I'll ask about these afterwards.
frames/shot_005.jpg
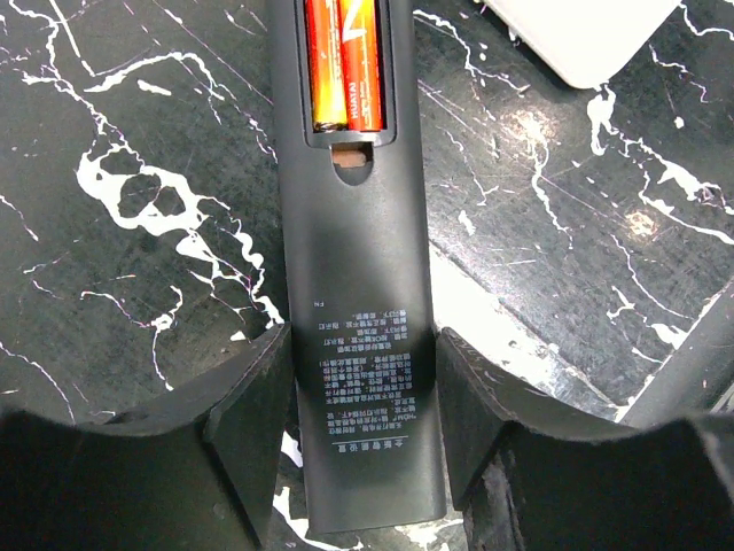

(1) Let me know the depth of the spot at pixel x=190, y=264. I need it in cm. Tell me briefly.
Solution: Roughly 15.0 centimetres.
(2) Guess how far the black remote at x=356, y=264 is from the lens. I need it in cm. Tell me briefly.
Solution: Roughly 13.5 centimetres.
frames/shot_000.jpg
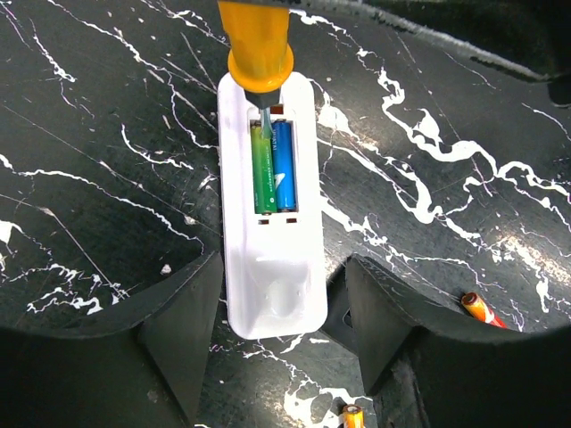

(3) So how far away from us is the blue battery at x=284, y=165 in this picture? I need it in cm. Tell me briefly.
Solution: Roughly 17.0 centimetres.
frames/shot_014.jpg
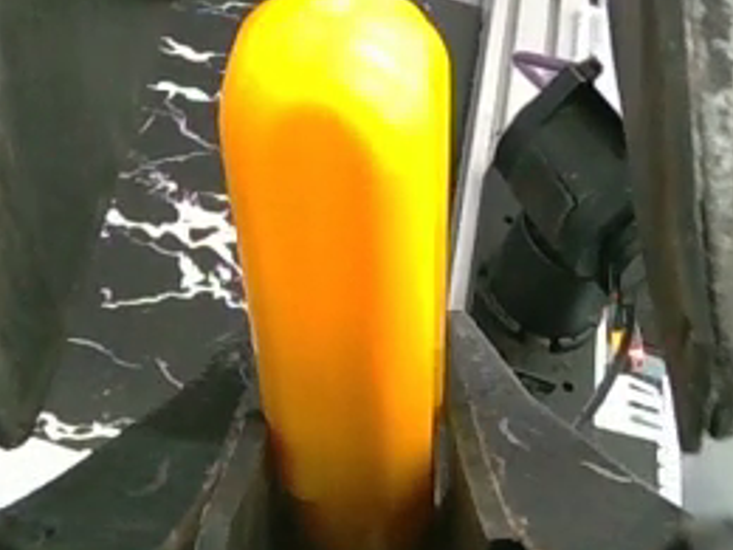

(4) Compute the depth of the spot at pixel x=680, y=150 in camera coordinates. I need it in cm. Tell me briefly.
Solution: Close to 9.4 centimetres.
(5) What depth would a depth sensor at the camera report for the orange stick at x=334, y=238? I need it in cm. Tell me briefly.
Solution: Estimated at 8.1 centimetres.
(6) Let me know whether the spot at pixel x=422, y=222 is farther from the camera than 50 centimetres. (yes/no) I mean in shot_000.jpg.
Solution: no
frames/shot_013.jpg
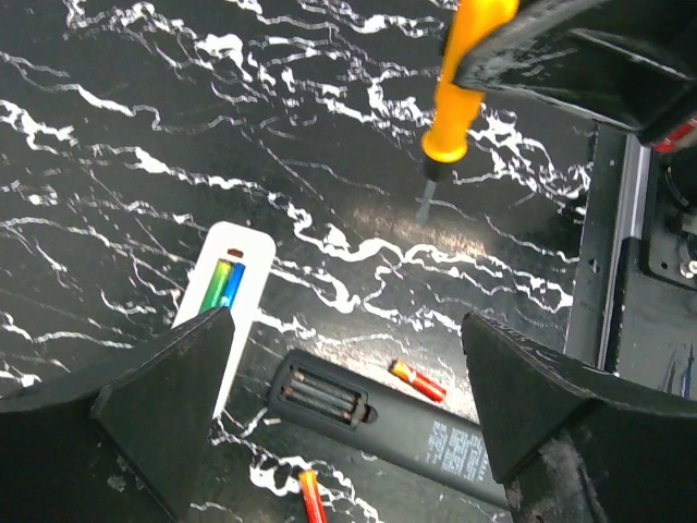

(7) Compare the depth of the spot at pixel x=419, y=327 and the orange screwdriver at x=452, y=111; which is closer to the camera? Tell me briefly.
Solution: Should be the orange screwdriver at x=452, y=111.
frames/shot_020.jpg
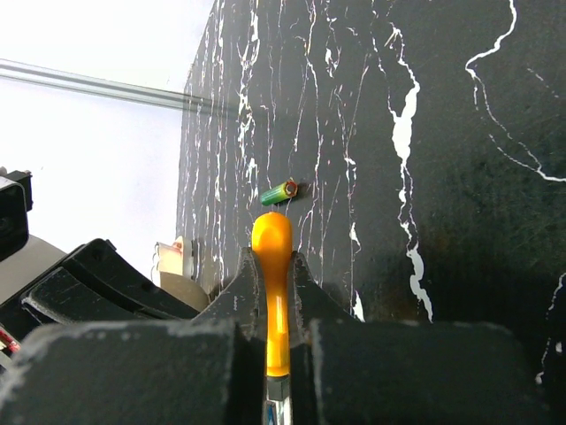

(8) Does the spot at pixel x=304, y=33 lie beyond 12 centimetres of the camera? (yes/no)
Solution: yes
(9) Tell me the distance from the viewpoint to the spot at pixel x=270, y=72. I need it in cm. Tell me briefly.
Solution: 28.2 centimetres.
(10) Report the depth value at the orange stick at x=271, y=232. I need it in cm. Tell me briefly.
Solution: Close to 13.1 centimetres.
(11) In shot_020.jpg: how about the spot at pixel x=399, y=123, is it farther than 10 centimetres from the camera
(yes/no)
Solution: yes
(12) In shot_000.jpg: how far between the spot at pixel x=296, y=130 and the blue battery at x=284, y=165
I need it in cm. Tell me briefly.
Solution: Somewhere around 1.9 centimetres.
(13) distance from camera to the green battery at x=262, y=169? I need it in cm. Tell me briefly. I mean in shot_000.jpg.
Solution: Depth: 16.7 centimetres.
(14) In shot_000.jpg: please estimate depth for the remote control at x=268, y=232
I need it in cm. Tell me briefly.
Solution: 16.6 centimetres from the camera.
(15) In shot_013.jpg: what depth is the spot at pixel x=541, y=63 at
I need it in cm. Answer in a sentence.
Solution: I'd estimate 14.0 centimetres.
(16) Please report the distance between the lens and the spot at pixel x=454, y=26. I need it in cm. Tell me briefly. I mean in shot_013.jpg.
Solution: Roughly 13.9 centimetres.
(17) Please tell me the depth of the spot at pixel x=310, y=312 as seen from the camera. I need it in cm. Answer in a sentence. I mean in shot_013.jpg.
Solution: The camera is 31.6 centimetres from the spot at pixel x=310, y=312.
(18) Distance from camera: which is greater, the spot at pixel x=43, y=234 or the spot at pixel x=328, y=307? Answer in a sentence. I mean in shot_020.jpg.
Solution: The more distant is the spot at pixel x=43, y=234.
